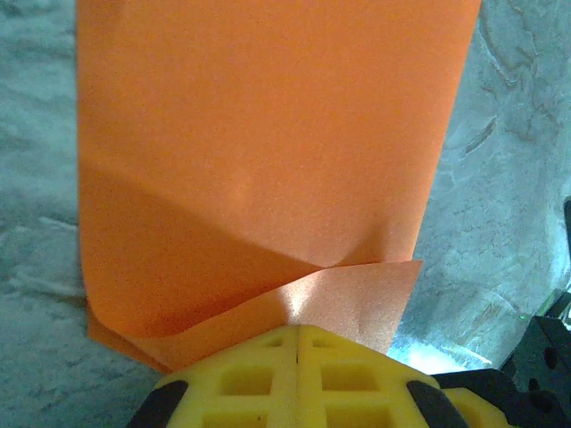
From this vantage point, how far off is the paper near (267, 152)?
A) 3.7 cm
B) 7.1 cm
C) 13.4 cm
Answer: B
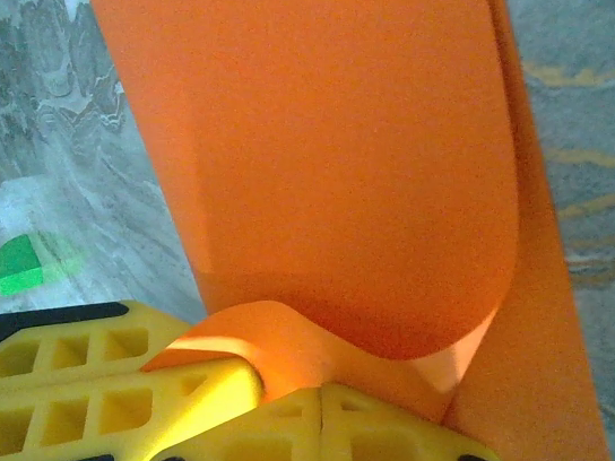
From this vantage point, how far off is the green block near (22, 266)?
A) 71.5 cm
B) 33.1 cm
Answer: B
